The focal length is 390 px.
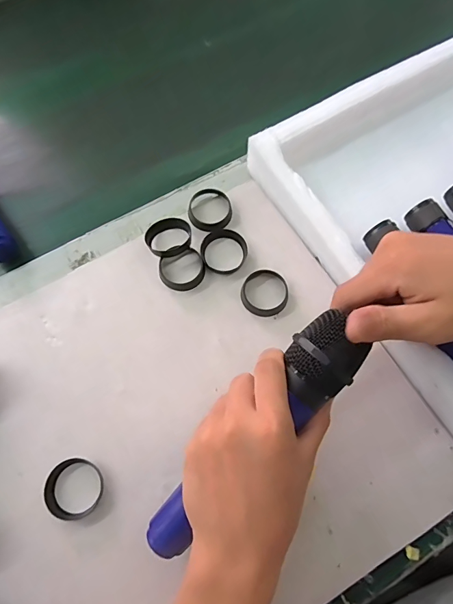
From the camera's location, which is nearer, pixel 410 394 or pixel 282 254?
pixel 410 394

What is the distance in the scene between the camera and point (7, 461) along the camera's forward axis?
0.31 m

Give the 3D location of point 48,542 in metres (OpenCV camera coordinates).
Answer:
(-0.135, 0.184, 0.287)

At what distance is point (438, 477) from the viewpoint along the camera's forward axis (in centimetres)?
29.6

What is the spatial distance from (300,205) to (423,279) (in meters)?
0.14

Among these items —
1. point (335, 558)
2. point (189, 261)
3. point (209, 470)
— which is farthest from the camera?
point (189, 261)

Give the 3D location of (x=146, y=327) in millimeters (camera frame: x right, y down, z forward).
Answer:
(-73, 24, 350)

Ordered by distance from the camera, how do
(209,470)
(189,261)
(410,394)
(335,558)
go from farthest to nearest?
(189,261) → (410,394) → (335,558) → (209,470)

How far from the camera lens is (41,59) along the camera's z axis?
566 millimetres

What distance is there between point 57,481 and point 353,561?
0.775 feet

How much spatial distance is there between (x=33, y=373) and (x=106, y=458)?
10.0 centimetres

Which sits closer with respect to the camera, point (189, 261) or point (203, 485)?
point (203, 485)

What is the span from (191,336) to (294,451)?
0.15 m

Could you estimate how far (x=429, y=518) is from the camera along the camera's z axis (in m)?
0.29

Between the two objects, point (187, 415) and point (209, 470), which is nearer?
point (209, 470)

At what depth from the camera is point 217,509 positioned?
0.22m

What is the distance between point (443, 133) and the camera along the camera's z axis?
0.40 meters

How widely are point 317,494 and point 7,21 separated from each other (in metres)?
0.69

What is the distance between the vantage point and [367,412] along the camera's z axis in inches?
12.44

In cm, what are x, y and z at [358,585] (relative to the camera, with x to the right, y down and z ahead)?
(9.8, 21.0, 27.6)

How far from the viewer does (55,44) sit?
570mm

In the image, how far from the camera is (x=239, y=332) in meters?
0.35

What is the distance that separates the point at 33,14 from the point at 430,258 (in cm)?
62.5
